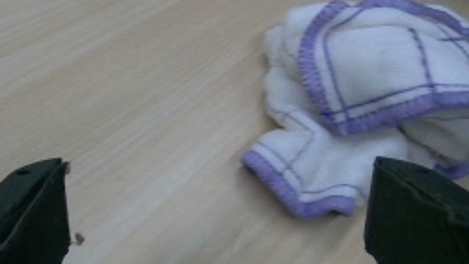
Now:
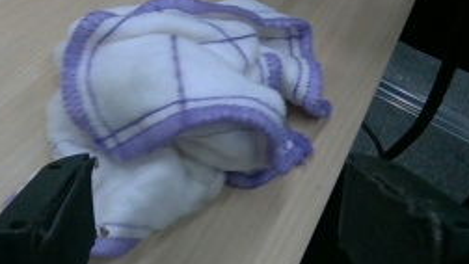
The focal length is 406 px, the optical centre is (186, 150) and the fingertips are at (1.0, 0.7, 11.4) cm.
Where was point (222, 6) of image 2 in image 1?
[433, 10]
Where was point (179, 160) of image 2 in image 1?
[405, 140]
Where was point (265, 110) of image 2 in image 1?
out of view
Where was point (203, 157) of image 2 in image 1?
[429, 140]
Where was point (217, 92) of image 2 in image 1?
[465, 81]
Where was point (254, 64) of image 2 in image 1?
out of view
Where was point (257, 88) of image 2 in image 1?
out of view
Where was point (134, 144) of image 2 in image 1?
[368, 120]
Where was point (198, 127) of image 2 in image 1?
[451, 108]
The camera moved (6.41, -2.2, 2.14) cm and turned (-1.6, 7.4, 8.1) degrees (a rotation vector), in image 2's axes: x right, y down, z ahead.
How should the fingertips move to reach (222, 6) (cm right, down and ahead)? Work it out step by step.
Same point in image 1: (433, 10)
Lens distortion: small
Without the rotation = (433, 10) rotated by (1.6, -7.4, -8.1) degrees = (347, -22)
Parallax in x = 347 - 222 = 125 px
Pixels from centre = 347 - 186 = 161 px
Depth = (focal length * move right - pixels from centre * move ahead) / parallax = (406 * 6.41 - 161 * 2.14) / 125 = (2602.46 - 344.54) / 125 = 2257.92 / 125 = 18.1 cm
Right of the camera = (x - centre x) * depth / focal length = (222 - 186) * 18.1 / 406 = 1.6 cm
Down from the camera = (y - centre y) * depth / focal length = (6 - 150) * 18.1 / 406 = -6.4 cm
Offset = (right, down, depth) - fingertips = (1.6, -6.4, 18.1) - (1.0, 0.7, 11.4) = (0.6, -7.1, 6.7) cm
Is that point where the fingertips would close? no
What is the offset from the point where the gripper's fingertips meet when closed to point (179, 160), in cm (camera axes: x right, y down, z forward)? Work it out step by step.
Same point in image 1: (405, 140)
Lens distortion: small
Without the rotation = (405, 140) rotated by (1.6, -7.4, -8.1) degrees = (338, 104)
Parallax in x = 338 - 179 = 159 px
Pixels from centre = 338 - 186 = 152 px
Depth = (focal length * move right - pixels from centre * move ahead) / parallax = (406 * 6.41 - 152 * 2.14) / 159 = (2602.46 - 325.28) / 159 = 2277.18 / 159 = 14.3 cm
Right of the camera = (x - centre x) * depth / focal length = (179 - 186) * 14.3 / 406 = -0.2 cm
Down from the camera = (y - centre y) * depth / focal length = (160 - 150) * 14.3 / 406 = 0.4 cm
Offset = (right, down, depth) - fingertips = (-0.2, 0.4, 14.3) - (1.0, 0.7, 11.4) = (-1.2, -0.3, 2.9) cm
Is that point where the fingertips would close? no
